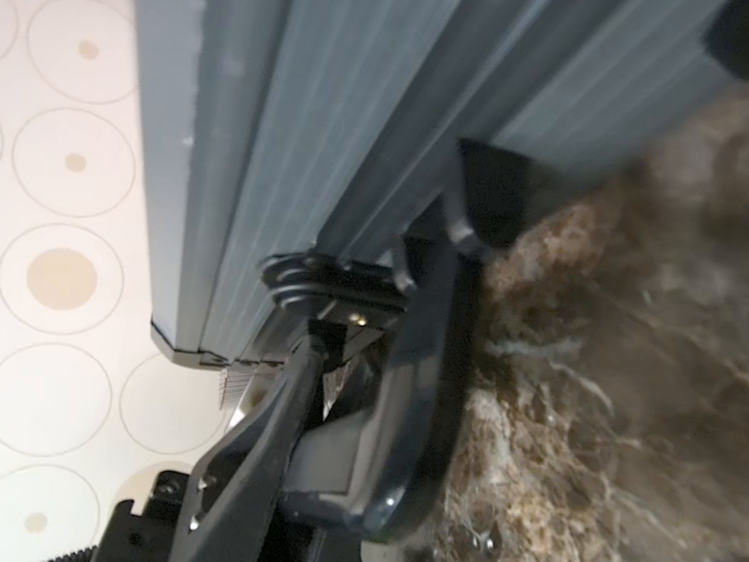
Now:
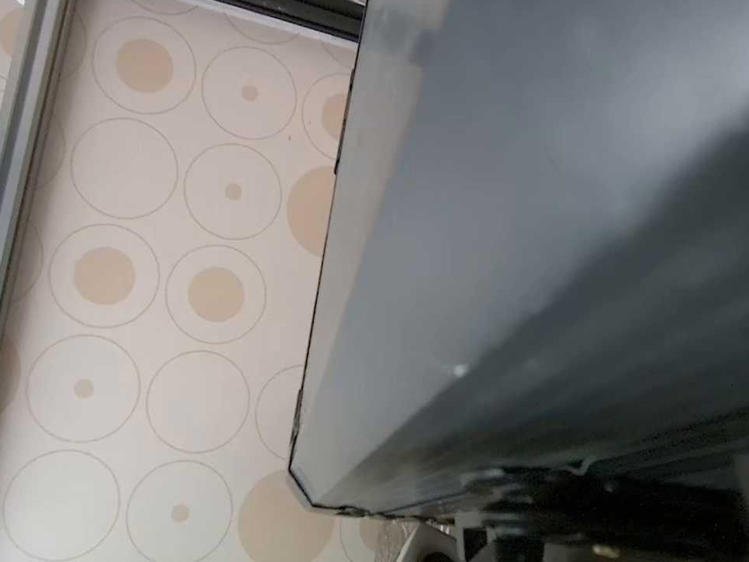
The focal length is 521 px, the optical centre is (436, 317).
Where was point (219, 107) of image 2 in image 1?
[50, 65]
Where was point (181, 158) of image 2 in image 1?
[6, 124]
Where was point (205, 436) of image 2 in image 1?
[60, 436]
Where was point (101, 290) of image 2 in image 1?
out of view
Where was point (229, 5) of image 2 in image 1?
out of view
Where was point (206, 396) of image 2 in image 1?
[58, 392]
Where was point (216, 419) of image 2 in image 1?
[73, 416]
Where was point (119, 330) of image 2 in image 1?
out of view
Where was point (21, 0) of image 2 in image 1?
out of view
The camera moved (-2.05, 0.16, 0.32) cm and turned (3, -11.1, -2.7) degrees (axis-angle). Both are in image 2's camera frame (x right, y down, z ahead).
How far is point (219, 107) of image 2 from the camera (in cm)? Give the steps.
Same point in image 1: (50, 65)
Lens distortion: small, but non-square pixels can throw off triangulation
Depth by eye ≈ 60.0 cm
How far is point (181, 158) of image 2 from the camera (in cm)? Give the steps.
Same point in image 1: (6, 124)
Lens distortion: small, but non-square pixels can throw off triangulation
Depth by eye ≈ 58.6 cm
